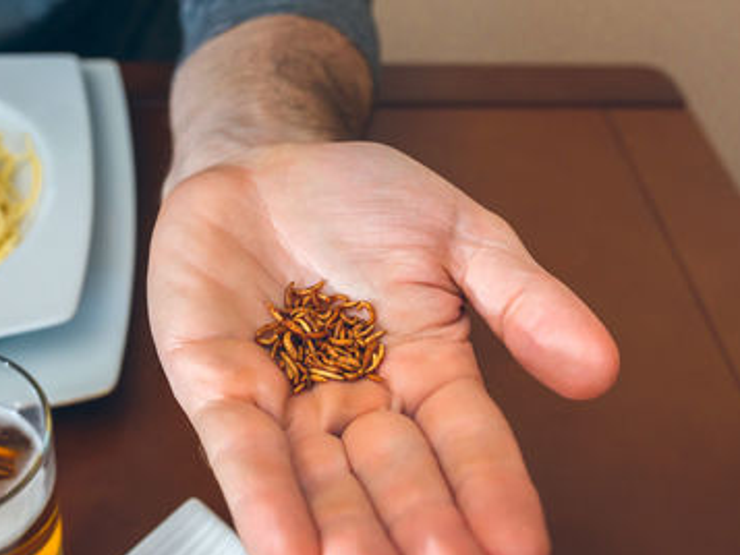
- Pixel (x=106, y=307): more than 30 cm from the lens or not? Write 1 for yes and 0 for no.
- 1
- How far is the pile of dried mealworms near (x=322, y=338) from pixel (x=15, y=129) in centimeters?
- Approximately 25.6 cm.
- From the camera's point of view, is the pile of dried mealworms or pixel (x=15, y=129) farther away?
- The farther one is pixel (x=15, y=129).
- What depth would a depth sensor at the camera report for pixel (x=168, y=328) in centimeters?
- It's about 42.9 cm away.
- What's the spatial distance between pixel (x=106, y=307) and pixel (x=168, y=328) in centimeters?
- It's about 10.1 cm.
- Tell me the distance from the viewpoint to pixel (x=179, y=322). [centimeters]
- 42.6 cm.
